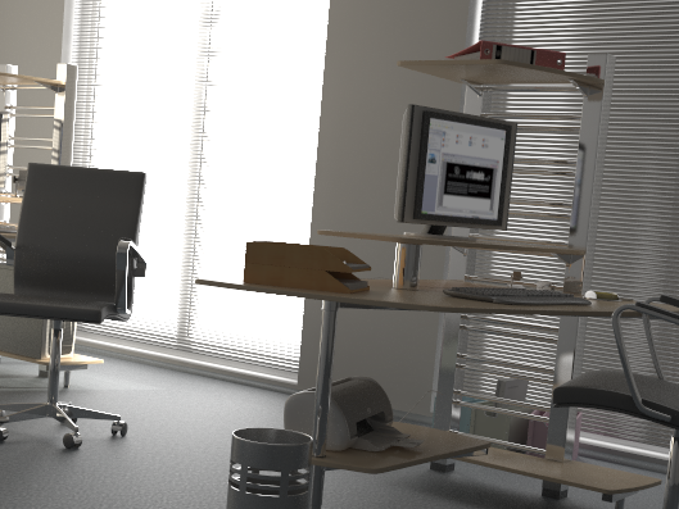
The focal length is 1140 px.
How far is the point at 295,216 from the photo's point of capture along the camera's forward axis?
6.07 metres

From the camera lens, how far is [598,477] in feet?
12.5

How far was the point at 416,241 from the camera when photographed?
136 inches

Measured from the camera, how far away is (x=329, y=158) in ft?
18.8

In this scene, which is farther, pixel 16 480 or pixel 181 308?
pixel 181 308

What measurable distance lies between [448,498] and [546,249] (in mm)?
917

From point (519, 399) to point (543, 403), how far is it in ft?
0.85

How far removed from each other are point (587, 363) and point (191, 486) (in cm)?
201

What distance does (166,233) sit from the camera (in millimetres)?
6471

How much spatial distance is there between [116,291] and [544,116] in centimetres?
169

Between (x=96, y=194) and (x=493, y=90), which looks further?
(x=96, y=194)

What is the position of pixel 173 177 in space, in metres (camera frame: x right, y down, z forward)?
(-0.94, -0.43, 6.45)

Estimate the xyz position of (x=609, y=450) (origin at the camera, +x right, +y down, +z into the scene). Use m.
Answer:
(1.14, 0.83, 4.82)

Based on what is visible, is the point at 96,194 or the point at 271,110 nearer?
the point at 96,194

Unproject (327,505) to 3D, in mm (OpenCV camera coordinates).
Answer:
(-37, 816, 3654)

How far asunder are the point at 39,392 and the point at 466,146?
8.22 ft

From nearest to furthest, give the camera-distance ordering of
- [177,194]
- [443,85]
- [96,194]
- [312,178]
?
[96,194] < [443,85] < [312,178] < [177,194]

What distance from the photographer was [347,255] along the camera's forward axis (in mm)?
3311

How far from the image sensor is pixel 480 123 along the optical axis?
3843mm

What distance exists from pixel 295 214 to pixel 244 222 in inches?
14.2

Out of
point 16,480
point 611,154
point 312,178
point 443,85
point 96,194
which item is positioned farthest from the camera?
point 312,178

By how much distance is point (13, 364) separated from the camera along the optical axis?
598 cm

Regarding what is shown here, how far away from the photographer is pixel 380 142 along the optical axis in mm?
5541
